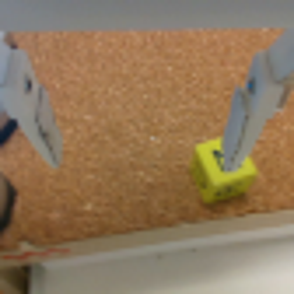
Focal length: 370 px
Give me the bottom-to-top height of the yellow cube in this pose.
~3.3cm
